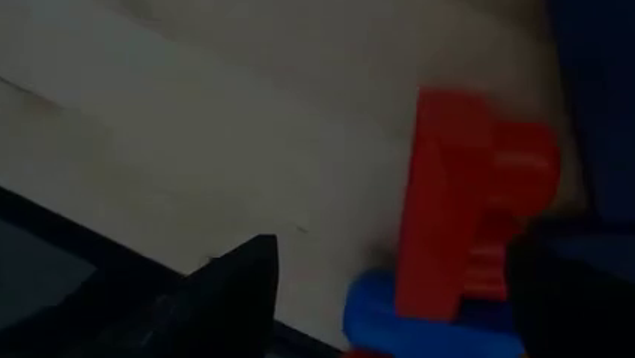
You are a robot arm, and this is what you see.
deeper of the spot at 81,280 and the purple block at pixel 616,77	the spot at 81,280
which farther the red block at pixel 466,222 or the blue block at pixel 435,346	the blue block
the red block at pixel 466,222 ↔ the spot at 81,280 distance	0.193 metres
